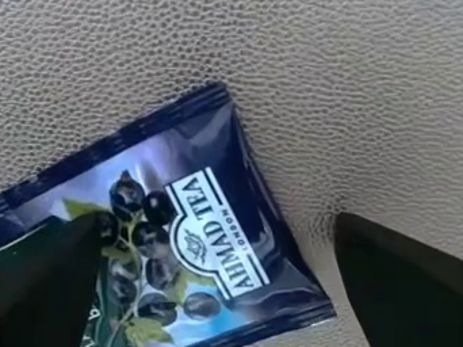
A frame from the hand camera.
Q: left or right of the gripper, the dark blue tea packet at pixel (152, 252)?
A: Left
